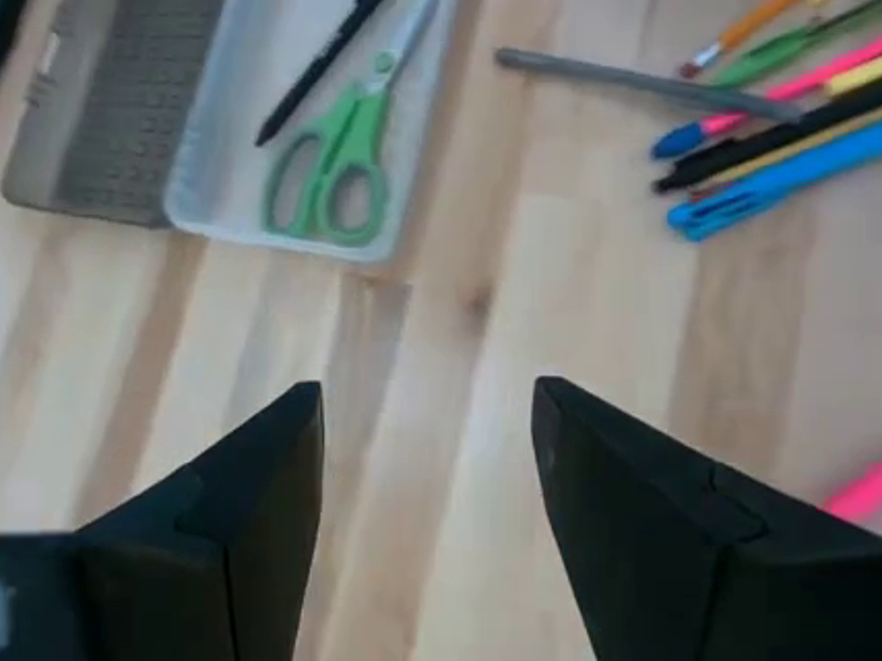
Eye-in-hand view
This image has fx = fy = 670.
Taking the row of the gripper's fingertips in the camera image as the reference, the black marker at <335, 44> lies above it.
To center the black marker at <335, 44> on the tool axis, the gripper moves 3.4 cm to the left and 6.0 cm up.
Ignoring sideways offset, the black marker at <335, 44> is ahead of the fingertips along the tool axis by 31.9 cm.
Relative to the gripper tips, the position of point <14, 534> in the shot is lower.
